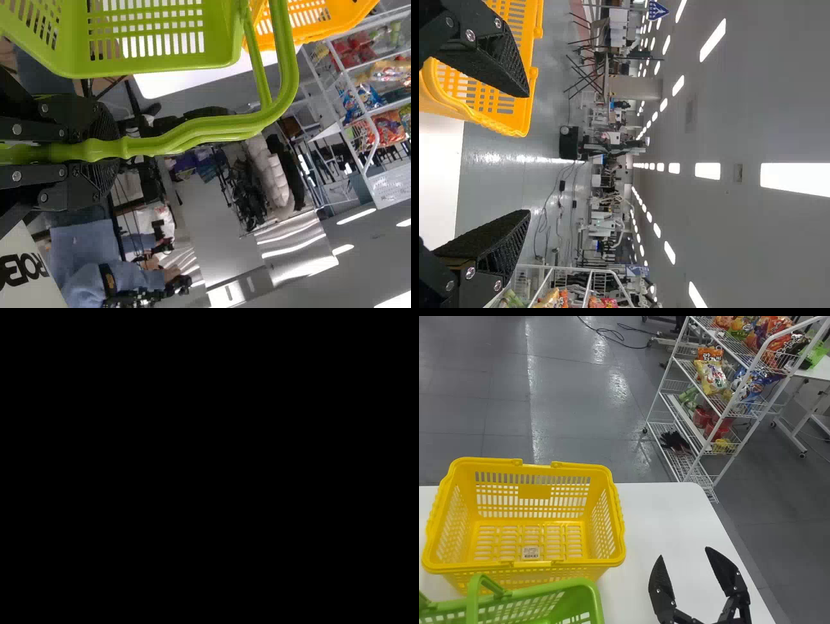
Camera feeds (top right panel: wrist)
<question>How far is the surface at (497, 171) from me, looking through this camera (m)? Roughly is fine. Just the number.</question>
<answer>2.27</answer>
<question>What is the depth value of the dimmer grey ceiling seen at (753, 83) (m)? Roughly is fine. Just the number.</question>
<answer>3.24</answer>
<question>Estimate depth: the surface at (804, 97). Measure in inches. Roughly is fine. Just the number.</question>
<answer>92</answer>
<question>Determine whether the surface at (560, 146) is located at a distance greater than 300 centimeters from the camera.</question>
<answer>yes</answer>
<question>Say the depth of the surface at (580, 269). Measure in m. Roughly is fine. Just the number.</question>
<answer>1.74</answer>
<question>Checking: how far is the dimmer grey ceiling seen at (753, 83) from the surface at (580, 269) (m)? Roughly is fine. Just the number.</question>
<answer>2.99</answer>
